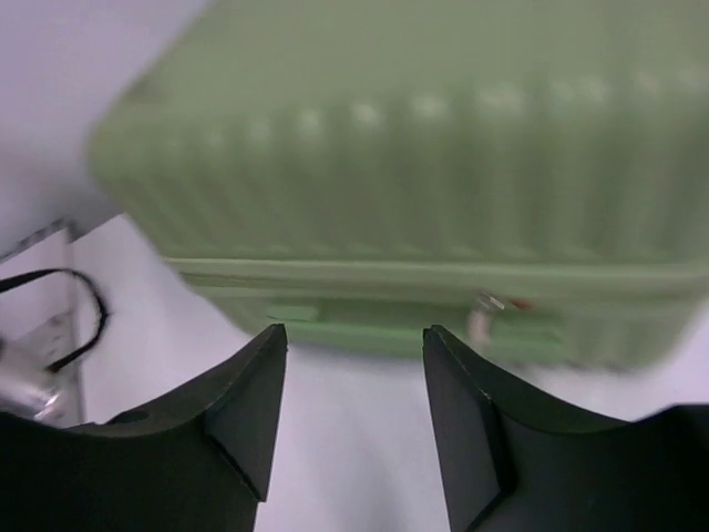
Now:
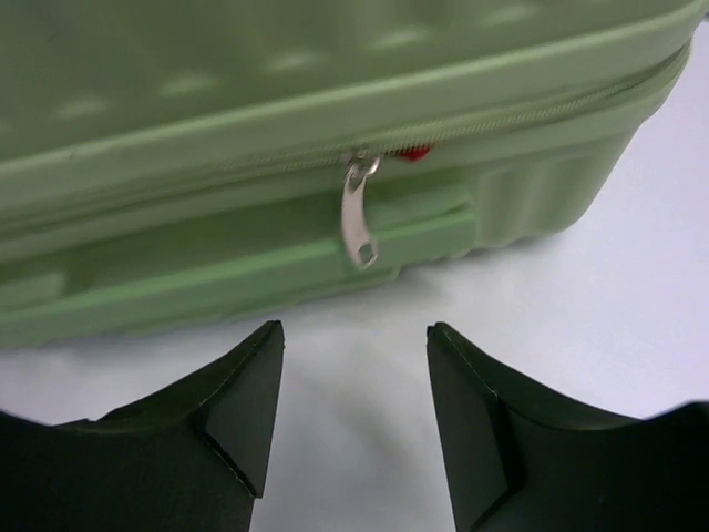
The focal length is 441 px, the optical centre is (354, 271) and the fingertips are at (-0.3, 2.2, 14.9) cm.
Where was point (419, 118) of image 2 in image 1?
[524, 285]
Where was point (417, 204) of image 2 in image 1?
[523, 326]
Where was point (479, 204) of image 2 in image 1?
[569, 337]
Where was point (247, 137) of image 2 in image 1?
[429, 275]
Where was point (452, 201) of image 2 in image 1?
[543, 329]
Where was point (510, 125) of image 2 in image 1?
[583, 302]
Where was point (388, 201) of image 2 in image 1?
[504, 319]
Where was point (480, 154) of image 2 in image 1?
[568, 312]
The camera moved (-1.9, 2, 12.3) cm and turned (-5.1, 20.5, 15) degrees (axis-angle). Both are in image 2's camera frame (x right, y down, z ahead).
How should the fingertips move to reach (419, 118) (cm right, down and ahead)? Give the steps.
Same point in image 1: (524, 285)
Lens distortion: small
With the camera's turn undone = (524, 285) rotated by (5.1, -20.5, -15) degrees = (353, 224)
Shift in y = 224 - 118 = 106 px
Pixels from centre = 224 - 271 = -47 px
Depth = (focal length · move down - pixels from centre · move ahead) / shift = (441 · 2 - (-47) · 12.3) / 106 = (882 - (-578.1)) / 106 = 1460.1 / 106 = 13.8 cm
Right of the camera = (x - centre x) · depth / focal length = (419 - 354) · 13.8 / 441 = 2.0 cm
Down from the camera = (y - centre y) · depth / focal length = (118 - 271) · 13.8 / 441 = -4.8 cm
Offset = (right, down, depth) - fingertips = (2.0, -4.8, 13.8) - (-0.3, 2.2, 14.9) = (2.3, -7.0, -1.1) cm
Between the fingers? no
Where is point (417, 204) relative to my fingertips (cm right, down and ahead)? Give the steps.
Same point in image 1: (523, 326)
Lens distortion: small
With the camera's turn undone = (523, 326) rotated by (5.1, -20.5, -15) degrees = (362, 262)
Shift in y = 262 - 204 = 58 px
Pixels from centre = 262 - 271 = -9 px
Depth = (focal length · move down - pixels from centre · move ahead) / shift = (441 · 2 - (-9) · 12.3) / 58 = (882 - (-110.7)) / 58 = 992.7 / 58 = 17.1 cm
Right of the camera = (x - centre x) · depth / focal length = (417 - 354) · 17.1 / 441 = 2.4 cm
Down from the camera = (y - centre y) · depth / focal length = (204 - 271) · 17.1 / 441 = -2.6 cm
Offset = (right, down, depth) - fingertips = (2.4, -2.6, 17.1) - (-0.3, 2.2, 14.9) = (2.7, -4.8, 2.2) cm
Between the fingers? no
